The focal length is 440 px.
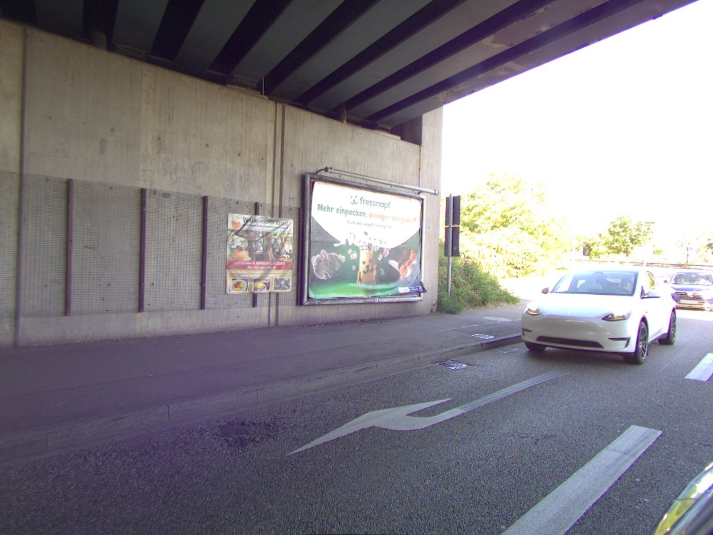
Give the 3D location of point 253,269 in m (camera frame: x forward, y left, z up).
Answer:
(8.70, 2.03, -0.03)

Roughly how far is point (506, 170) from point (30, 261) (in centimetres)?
6068

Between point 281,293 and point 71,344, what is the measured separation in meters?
3.84

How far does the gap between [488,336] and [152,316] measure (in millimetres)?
6341

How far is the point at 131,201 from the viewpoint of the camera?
23.6ft

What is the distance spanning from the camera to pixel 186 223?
784 centimetres

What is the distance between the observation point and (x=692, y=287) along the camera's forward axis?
59.7ft

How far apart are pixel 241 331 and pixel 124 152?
3557mm

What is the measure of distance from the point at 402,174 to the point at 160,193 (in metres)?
6.15

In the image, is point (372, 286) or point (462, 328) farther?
point (372, 286)

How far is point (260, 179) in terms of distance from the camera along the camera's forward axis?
28.7 ft

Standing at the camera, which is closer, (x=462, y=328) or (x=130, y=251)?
(x=130, y=251)

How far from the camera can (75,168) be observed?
667 cm

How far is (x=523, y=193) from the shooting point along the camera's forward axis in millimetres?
59283

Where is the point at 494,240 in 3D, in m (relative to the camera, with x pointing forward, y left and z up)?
(48.81, -15.19, 2.78)

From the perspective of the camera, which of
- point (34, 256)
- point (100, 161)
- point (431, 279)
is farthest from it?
point (431, 279)

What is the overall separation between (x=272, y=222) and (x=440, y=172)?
5.62m

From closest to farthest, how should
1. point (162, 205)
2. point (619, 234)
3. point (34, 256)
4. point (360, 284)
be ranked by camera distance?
1. point (34, 256)
2. point (162, 205)
3. point (360, 284)
4. point (619, 234)

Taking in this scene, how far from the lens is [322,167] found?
939cm

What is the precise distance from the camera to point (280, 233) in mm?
9080

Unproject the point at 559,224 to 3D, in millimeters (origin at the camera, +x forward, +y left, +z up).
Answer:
(60119, -27283, 5599)

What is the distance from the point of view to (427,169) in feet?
39.8

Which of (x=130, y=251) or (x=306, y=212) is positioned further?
(x=306, y=212)
